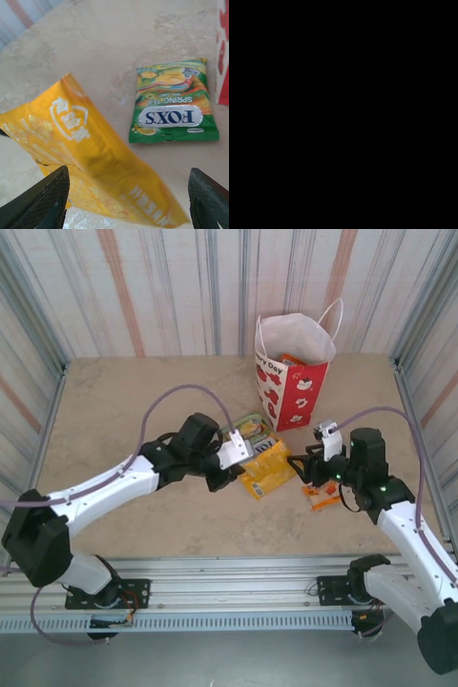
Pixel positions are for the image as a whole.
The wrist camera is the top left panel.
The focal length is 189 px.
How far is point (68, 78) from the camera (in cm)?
9.3
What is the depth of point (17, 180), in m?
0.336
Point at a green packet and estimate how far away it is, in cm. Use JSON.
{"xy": [174, 102], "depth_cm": 30.2}
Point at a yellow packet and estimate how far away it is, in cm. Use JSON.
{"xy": [86, 158], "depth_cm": 10.5}
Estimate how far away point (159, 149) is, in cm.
29.6
